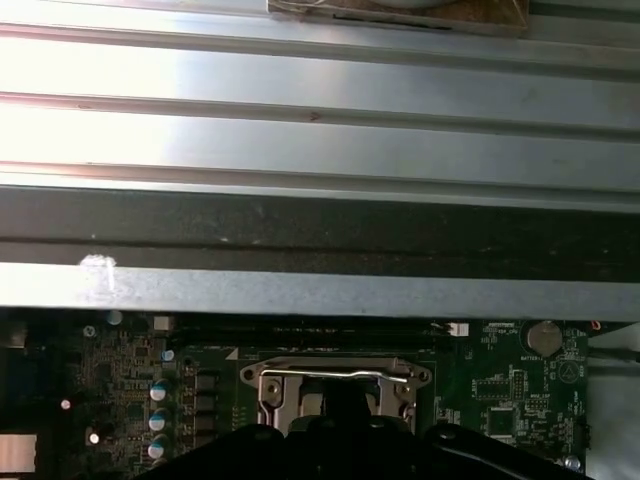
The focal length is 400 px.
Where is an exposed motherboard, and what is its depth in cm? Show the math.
Location: (156, 385)
Endpoints: (41, 396), (585, 396)
Apparent span = 585 - 41 = 544 px
Physical span ≈ 29.2 cm
Depth = focal length * physical span / apparent span = 400 * 29.2 / 544 = 21.5 cm
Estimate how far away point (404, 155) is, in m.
0.24
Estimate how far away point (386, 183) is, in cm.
24.0
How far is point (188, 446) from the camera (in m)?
0.20
